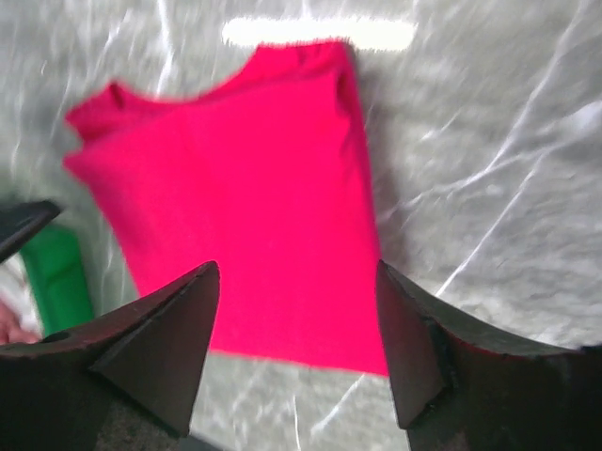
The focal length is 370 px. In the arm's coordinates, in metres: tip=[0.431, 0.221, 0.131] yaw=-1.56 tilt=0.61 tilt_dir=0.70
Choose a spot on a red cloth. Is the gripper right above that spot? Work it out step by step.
Red cloth: pixel (245, 176)
Where the gripper would land: (358, 203)
Offset right in the image ~ -0.082 m
Offset up in the image ~ 0.005 m
Image right, in the arm's axes = (cos(yaw), sin(yaw)) = (cos(-1.56), sin(-1.56)) = (0.011, -1.000)
Image up, in the arm's axes = (-sin(yaw), cos(yaw)) = (1.000, 0.011)
Move = offset right * image right + offset up * image up = -0.082 * (0.011, -1.000) + 0.005 * (1.000, 0.011) = (0.004, 0.082) m
New position = tip + move = (0.431, 0.221) + (0.004, 0.082) = (0.435, 0.303) m
Distance to move = sqrt(0.004**2 + 0.082**2) = 0.082 m
Lined up (within 0.02 m)? 0.082 >= 0.02, so no
